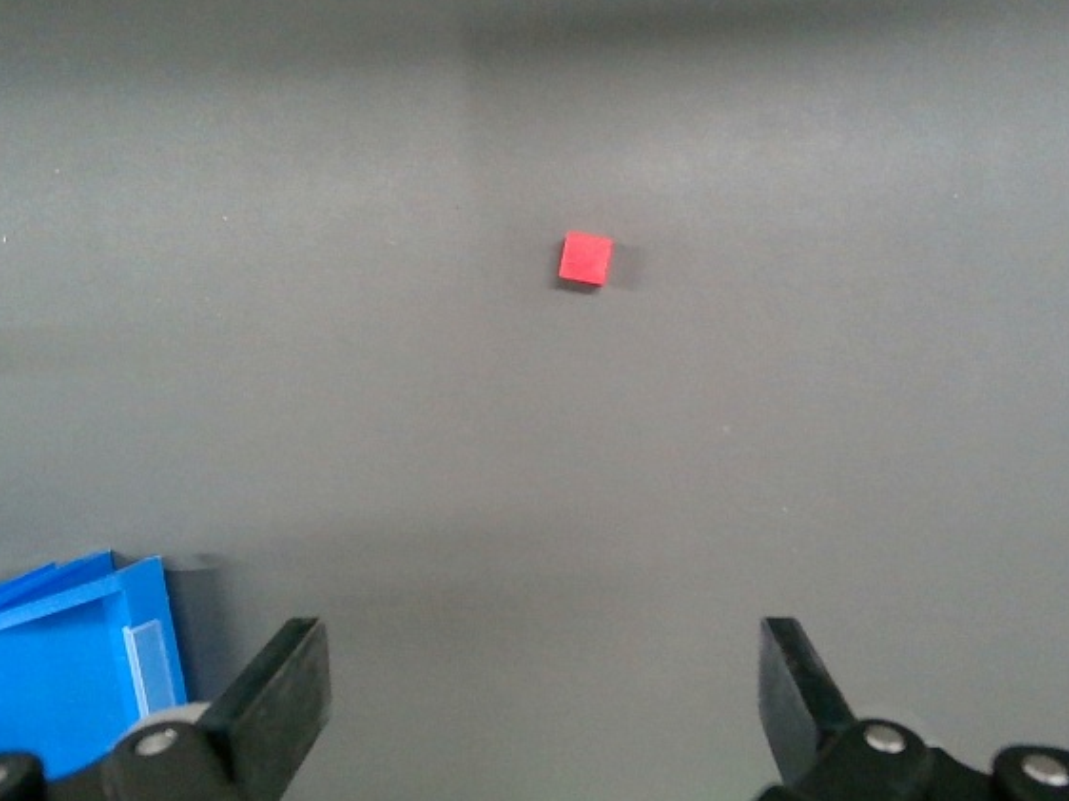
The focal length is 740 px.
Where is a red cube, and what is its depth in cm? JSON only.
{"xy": [586, 261], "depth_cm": 57.6}
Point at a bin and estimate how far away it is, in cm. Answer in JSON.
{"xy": [59, 659], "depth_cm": 67.1}
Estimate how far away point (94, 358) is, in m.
0.637
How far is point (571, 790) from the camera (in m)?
0.672
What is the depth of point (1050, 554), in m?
0.621
